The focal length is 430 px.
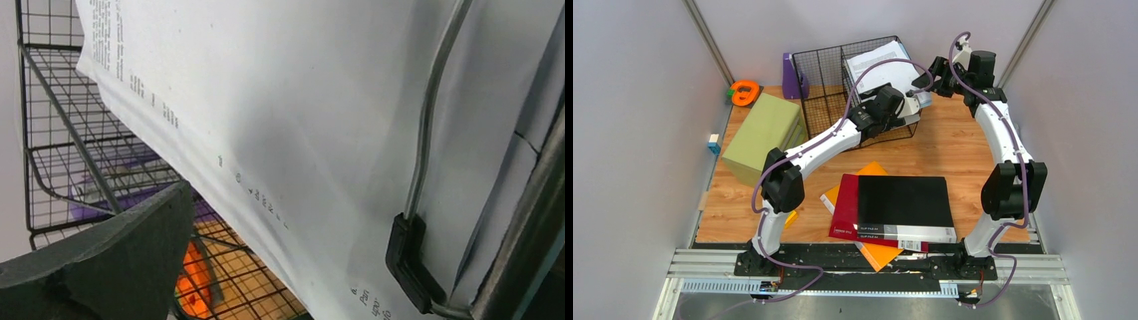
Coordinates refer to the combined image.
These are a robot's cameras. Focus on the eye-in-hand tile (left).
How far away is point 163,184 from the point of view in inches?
20.55

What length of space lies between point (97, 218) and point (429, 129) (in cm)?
47.5

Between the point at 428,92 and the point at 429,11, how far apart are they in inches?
0.60

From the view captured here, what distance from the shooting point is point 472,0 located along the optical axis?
6.9cm

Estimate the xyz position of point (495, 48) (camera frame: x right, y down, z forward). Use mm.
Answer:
(35, -19, 68)

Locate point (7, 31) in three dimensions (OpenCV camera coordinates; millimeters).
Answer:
(-233, -110, 379)

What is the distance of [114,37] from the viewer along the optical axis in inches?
9.28

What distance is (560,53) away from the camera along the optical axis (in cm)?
5.9

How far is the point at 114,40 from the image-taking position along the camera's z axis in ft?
0.776

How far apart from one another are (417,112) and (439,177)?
0.014 m

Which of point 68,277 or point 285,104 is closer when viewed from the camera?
point 68,277

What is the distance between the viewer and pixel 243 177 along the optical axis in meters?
0.158

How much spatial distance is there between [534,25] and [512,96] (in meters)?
0.011

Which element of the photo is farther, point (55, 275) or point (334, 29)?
point (334, 29)

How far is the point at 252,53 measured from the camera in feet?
0.436

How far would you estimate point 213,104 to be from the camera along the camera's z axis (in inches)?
6.46

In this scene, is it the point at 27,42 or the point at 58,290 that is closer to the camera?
the point at 58,290
